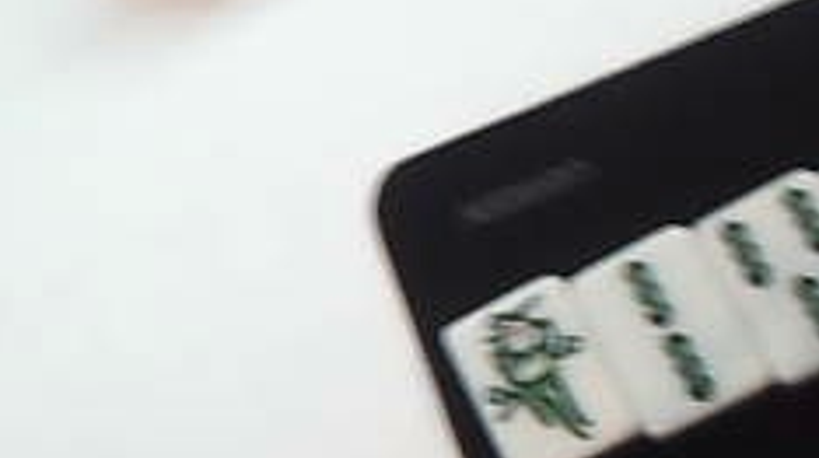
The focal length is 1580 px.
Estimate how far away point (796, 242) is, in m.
0.375
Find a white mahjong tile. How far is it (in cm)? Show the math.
Position in the image: (544, 393)
Endpoints: (480, 412), (598, 350)
Apparent span = √((598 − 480)² + (412 − 350)²) = 133 px
True span ≈ 3.2 cm
Distance from the camera = focal length × true span / apparent span = 1580 × 3.2 / 133 = 38.0 cm
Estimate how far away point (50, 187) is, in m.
0.458
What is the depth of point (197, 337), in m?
0.434
